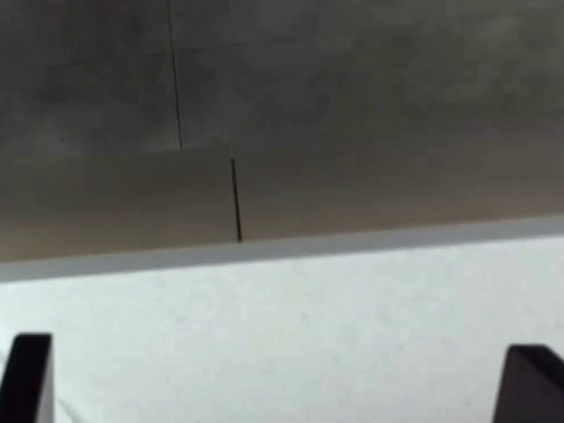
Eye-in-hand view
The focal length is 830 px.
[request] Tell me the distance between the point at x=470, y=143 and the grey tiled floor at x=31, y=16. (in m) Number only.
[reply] 0.68
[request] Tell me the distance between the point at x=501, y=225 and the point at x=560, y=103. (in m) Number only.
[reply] 0.92
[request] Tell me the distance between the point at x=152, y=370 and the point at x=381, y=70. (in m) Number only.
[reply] 0.92
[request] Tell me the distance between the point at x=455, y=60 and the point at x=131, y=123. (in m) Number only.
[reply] 0.46
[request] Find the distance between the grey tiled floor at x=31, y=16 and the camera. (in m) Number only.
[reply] 1.19
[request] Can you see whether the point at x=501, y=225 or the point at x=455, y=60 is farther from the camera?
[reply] point at x=455, y=60
